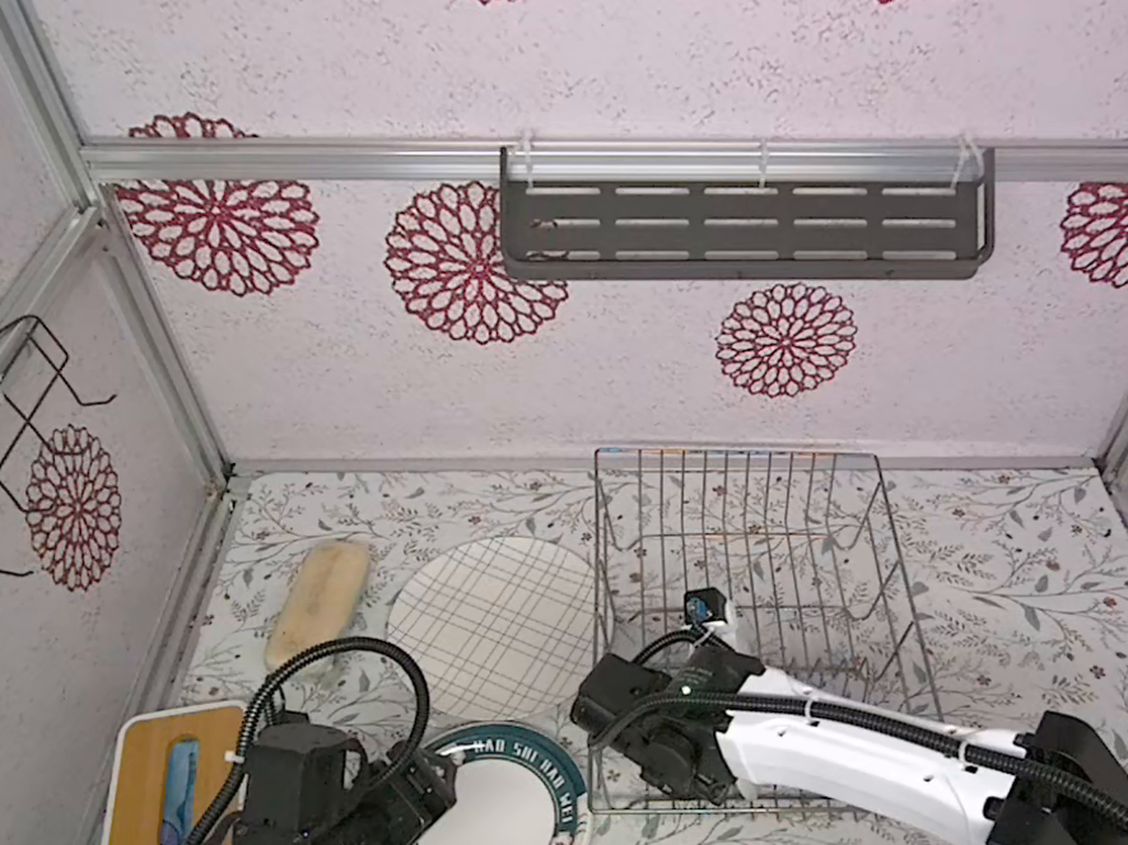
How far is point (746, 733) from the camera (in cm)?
58.6
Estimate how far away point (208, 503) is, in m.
1.265
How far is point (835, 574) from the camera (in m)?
1.103
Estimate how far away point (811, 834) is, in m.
0.927
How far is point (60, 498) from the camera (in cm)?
94.6
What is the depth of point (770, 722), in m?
0.585
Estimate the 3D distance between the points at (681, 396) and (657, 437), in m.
0.068
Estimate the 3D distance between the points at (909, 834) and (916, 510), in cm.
43.5
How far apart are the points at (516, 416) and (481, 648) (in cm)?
33.0
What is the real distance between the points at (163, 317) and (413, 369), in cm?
28.2
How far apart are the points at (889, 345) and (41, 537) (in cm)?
94.6
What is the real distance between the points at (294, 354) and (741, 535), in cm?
57.9
